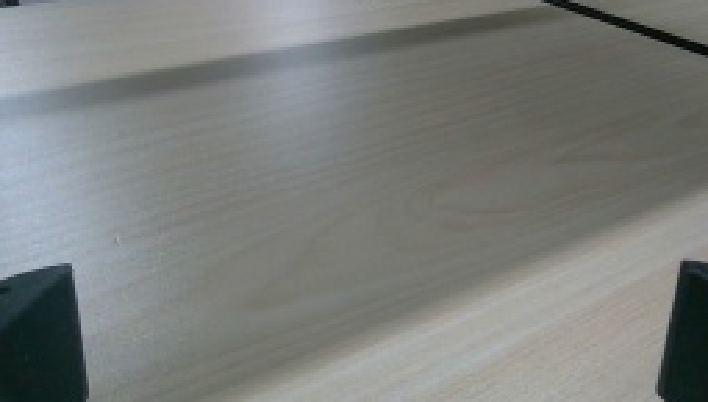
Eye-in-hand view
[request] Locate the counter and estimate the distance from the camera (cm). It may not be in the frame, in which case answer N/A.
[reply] 317,250, 28 centimeters
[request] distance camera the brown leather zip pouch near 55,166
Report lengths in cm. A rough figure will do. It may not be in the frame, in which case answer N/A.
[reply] N/A
